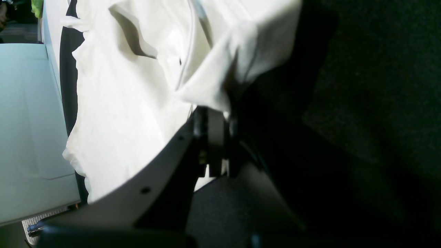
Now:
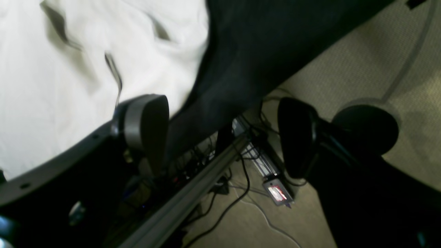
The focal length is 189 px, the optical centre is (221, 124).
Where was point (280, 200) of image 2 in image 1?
out of view
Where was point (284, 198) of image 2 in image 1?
out of view
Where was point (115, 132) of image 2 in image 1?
on the gripper
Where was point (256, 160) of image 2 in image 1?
out of view
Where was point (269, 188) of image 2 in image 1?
out of view
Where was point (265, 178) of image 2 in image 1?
out of view
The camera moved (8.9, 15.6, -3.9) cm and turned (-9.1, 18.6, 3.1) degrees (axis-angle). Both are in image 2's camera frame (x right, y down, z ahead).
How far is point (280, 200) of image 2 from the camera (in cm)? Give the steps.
In image 1: out of view, so can't triangulate
Estimated depth ≈ 88.5 cm
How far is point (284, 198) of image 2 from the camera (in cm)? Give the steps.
In image 1: out of view, so can't triangulate
Estimated depth ≈ 87.4 cm
